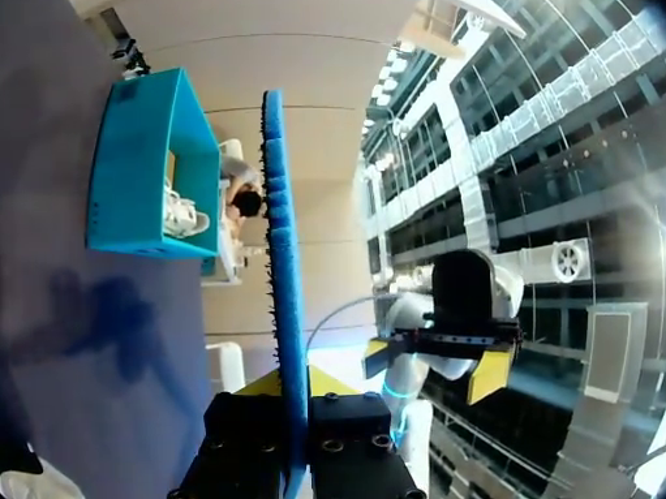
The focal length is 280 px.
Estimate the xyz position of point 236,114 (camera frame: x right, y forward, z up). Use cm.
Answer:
(-80.7, 209.8, 119.9)

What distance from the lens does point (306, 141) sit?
2.482 m

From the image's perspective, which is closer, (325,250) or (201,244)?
(201,244)

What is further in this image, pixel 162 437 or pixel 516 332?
pixel 162 437

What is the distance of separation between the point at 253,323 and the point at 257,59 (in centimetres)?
211.7

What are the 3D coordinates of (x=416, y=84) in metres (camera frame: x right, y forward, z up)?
(1.910, 5.039, 3.578)

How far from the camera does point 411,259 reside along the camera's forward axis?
6.430 m

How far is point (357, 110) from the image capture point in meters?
2.270

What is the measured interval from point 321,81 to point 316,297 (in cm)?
183.5

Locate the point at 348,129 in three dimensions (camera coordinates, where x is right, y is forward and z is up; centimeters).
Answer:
(17.0, 244.0, 113.1)

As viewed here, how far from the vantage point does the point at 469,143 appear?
4093 mm

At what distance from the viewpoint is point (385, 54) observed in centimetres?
161.8

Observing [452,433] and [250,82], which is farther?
[452,433]

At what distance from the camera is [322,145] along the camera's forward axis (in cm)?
254.9

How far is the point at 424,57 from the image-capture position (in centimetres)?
435.2

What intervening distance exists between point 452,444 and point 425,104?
23.610 ft

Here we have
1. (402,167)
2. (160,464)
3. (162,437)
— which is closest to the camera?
(160,464)

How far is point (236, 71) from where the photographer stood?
1.647m

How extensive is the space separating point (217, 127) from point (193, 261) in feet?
6.068

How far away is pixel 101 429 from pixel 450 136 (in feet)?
18.032

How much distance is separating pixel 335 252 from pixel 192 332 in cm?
189.9

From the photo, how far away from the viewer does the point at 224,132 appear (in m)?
2.246

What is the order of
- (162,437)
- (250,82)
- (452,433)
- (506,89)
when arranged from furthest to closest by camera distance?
(452,433) > (506,89) > (250,82) > (162,437)
